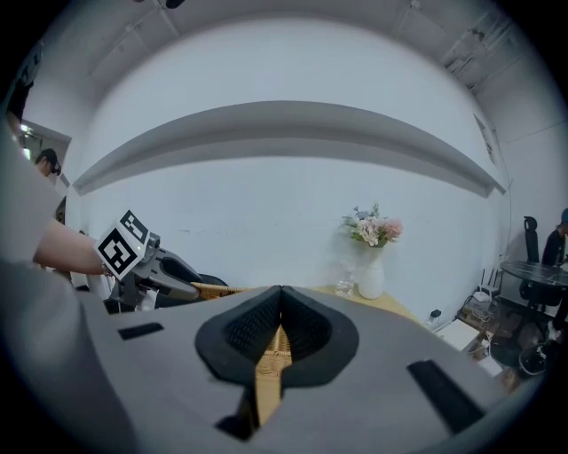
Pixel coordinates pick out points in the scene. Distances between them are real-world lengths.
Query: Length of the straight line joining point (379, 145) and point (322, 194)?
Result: Estimated: 437 mm.
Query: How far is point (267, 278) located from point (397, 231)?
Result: 529 mm or so.
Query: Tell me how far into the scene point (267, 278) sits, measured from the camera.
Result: 569 mm from the camera.
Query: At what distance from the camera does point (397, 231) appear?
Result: Close to 345 mm.
